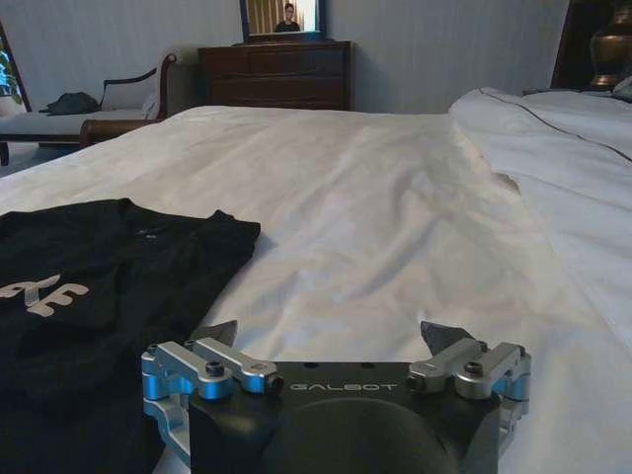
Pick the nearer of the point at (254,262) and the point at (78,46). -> point at (254,262)
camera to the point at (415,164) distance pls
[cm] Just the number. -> 72.7
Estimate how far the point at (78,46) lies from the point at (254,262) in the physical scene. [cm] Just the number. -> 414.0
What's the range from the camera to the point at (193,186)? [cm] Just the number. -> 70.2
